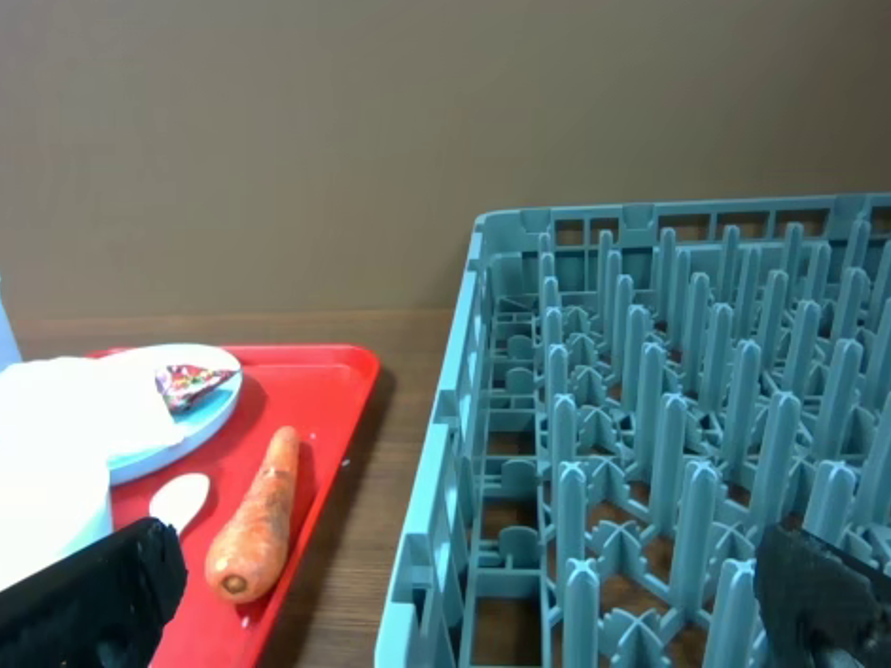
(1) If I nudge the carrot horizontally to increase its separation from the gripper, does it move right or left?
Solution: Left.
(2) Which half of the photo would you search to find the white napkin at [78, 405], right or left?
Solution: Left.
